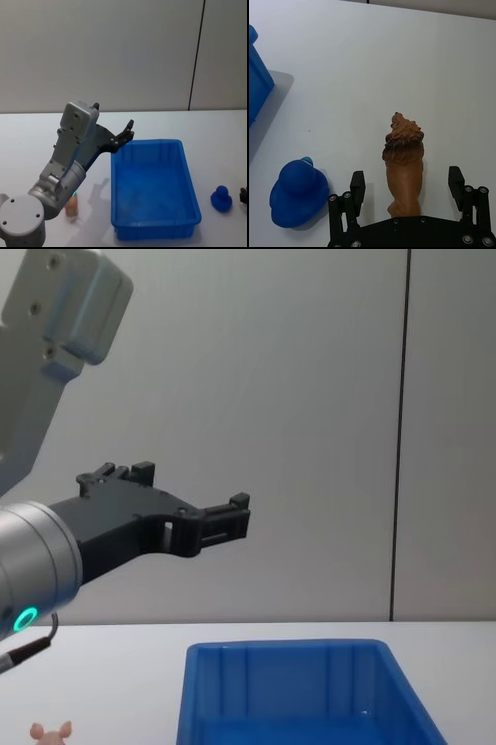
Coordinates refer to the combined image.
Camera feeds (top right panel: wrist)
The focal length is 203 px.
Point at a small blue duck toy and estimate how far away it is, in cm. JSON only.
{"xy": [297, 193], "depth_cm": 15.4}
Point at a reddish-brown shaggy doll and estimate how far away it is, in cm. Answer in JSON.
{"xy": [404, 160], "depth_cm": 15.1}
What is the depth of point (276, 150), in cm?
20.8
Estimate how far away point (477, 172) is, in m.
0.211
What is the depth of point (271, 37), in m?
0.309
